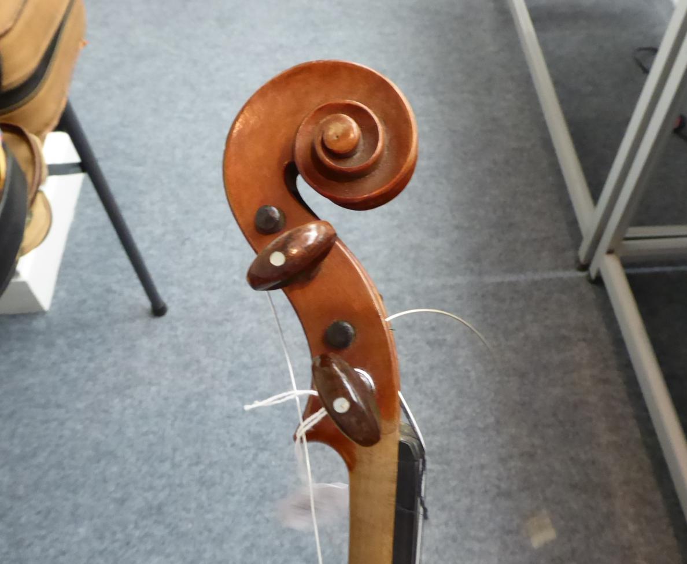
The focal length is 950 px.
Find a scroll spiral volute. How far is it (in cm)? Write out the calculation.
Location: (355, 153)
Edge pixels: (295, 141), (413, 165)
Size in the image = sqrt((413 - 295)^2 + (165 - 141)^2) = 120 px
True size ≈ 3.4 cm
Distance from the camera = focal length * true size / size in the image = 950 * 3.4 / 120 = 26.9 cm
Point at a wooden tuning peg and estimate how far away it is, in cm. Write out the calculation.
Location: (347, 399)
Edge pixels: (320, 354), (375, 443)
Size in the image = sqrt((375 - 320)^2 + (443 - 354)^2) = 105 px
True size ≈ 2.7 cm
Distance from the camera = focal length * true size / size in the image = 950 * 2.7 / 105 = 24.4 cm
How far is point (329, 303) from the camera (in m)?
0.283
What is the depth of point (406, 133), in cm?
26.6
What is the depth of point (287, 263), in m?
0.248
